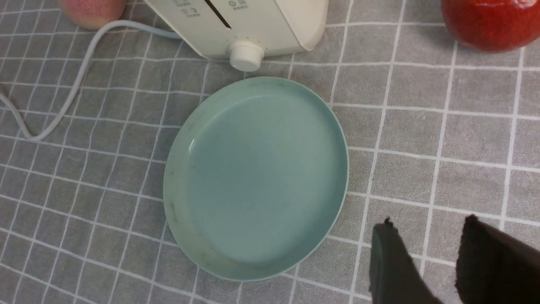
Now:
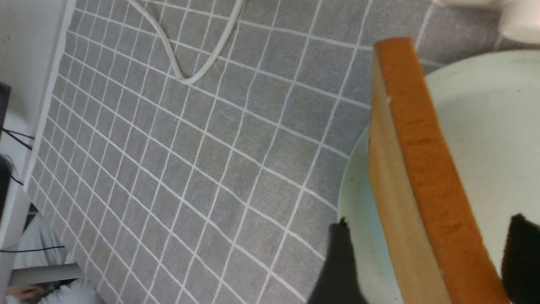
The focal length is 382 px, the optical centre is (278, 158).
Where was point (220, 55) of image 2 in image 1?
[66, 114]
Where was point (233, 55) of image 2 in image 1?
[77, 112]
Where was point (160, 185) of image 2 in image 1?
[10, 234]
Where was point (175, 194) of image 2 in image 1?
[26, 237]
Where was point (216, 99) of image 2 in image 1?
[63, 147]
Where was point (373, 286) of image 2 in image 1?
[193, 245]
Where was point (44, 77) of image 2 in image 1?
out of view
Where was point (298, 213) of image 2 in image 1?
[137, 215]
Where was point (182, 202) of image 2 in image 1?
[33, 243]
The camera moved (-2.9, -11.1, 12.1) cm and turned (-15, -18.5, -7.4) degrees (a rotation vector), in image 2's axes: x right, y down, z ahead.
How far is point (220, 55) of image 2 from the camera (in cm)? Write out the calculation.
Same point in image 1: (66, 114)
Lens distortion: small
Without the rotation = (66, 114) rotated by (15, 18.5, 7.4) degrees = (211, -1)
Parallax in y = -1 - 55 = -56 px
Pixels from centre = -1 - 158 = -159 px
Depth = (focal length × move down - pixels from centre × move ahead) / parallax = (382 × (-11.1) - (-159) × 12.1) / (-56) = (-4240.2 - (-1923.9)) / (-56) = -2316.3 / (-56) = 41.4 cm
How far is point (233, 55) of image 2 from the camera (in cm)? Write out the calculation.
Same point in image 1: (77, 112)
Lens distortion: small
Without the rotation = (77, 112) rotated by (15, 18.5, 7.4) degrees = (221, -3)
Parallax in y = -3 - 55 = -58 px
Pixels from centre = -3 - 158 = -161 px
Depth = (focal length × move down - pixels from centre × move ahead) / parallax = (382 × (-11.1) - (-161) × 12.1) / (-58) = (-4240.2 - (-1948.1)) / (-58) = -2292.1 / (-58) = 39.5 cm
